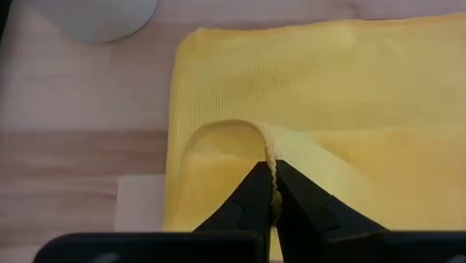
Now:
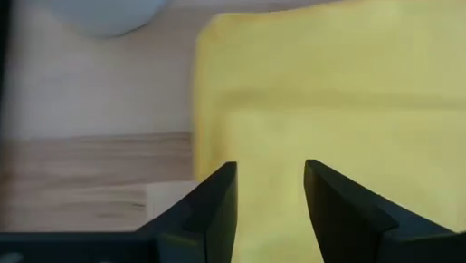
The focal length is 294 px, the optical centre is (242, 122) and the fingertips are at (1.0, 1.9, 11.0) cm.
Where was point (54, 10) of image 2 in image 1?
[51, 14]
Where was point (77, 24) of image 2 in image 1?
[70, 28]
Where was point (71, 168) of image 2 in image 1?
[47, 159]
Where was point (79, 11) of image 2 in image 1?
[74, 14]
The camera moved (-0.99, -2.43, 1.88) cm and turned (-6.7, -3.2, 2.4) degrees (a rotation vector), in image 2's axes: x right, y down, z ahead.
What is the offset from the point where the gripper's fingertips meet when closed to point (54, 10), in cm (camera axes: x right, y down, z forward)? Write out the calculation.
Same point in image 1: (51, 14)
Lens distortion: small
Corrected for the turn = (51, 14) rotated by (6.7, 3.2, -2.4) degrees = (60, -14)
Disparity in y = -14 - 10 = -24 px
Pixels from centre = -14 - 122 = -136 px
Depth = (focal length * move down - pixels from centre * move ahead) / disparity = (294 * (-2.43) - (-136) * 1.88) / (-24) = (-714.42 - (-255.68)) / (-24) = -458.74 / (-24) = 19.1 cm
Right of the camera ~ -12.4 cm
Down from the camera ~ -7.4 cm
From the fingertips = (right, down, depth) - fingertips = (-12.4, -7.4, 19.1) - (1.0, 1.9, 11.0) = (-13.4, -9.3, 8.1) cm
Between the fingers? no
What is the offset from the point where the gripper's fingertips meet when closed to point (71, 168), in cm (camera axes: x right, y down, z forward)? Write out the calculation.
Same point in image 1: (47, 159)
Lens distortion: small
Corrected for the turn = (47, 159) rotated by (6.7, 3.2, -2.4) degrees = (72, 131)
Disparity in y = 131 - 168 = -37 px
Pixels from centre = 131 - 122 = 9 px
Depth = (focal length * move down - pixels from centre * move ahead) / disparity = (294 * (-2.43) - 9 * 1.88) / (-37) = (-714.42 - 16.92) / (-37) = -731.34 / (-37) = 19.8 cm
Right of the camera ~ -11.7 cm
Down from the camera ~ 3.1 cm
From the fingertips = (right, down, depth) - fingertips = (-11.7, 3.1, 19.8) - (1.0, 1.9, 11.0) = (-12.7, 1.2, 8.8) cm
Between the fingers? no
